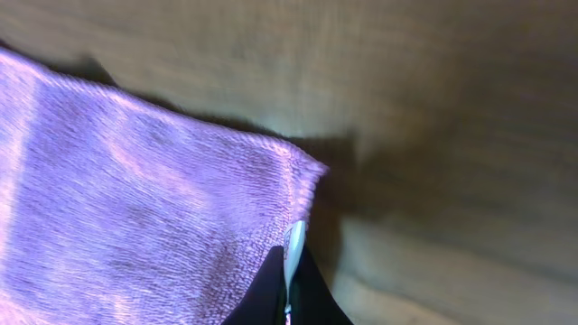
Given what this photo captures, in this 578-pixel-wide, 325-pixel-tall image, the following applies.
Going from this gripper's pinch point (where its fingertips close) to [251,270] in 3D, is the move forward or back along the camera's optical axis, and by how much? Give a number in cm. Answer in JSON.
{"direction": "forward", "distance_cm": 2.5}

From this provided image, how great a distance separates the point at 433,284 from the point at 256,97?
92mm

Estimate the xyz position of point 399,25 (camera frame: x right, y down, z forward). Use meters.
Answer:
(0.035, -0.041, 0.089)

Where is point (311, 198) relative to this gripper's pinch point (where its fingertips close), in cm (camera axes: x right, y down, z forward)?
(0.9, -2.1, 1.3)

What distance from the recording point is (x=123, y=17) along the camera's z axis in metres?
0.115

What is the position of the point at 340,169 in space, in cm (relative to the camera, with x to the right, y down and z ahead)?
(1.9, 0.3, 10.3)

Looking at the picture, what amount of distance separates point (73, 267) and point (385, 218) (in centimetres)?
15.0

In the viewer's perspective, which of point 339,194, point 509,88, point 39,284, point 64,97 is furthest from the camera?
point 39,284

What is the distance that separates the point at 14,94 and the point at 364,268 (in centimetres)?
17.3

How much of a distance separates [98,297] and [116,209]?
4.9cm

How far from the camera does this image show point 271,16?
9.9 cm

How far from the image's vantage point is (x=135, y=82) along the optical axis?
12.0 cm

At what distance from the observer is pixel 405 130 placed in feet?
0.310

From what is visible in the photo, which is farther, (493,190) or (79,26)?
(79,26)

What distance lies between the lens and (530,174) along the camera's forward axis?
87 mm

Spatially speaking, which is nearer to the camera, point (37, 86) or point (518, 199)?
point (518, 199)

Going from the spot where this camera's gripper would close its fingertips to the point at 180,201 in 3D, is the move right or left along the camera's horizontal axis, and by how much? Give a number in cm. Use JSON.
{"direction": "left", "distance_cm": 4.4}

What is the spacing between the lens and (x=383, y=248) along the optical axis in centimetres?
10.5

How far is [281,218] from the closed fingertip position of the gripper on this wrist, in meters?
0.021

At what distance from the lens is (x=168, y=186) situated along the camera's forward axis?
123mm

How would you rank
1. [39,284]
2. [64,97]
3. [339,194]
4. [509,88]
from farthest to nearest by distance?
[39,284] > [64,97] > [339,194] > [509,88]

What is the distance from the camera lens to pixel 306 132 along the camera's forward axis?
10.4cm

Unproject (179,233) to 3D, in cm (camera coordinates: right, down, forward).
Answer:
(-4.6, 3.1, 12.6)

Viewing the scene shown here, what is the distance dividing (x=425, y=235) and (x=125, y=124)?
0.126 metres

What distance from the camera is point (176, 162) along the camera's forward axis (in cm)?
11.9

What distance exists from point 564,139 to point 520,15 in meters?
0.037

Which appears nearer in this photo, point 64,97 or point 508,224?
point 508,224
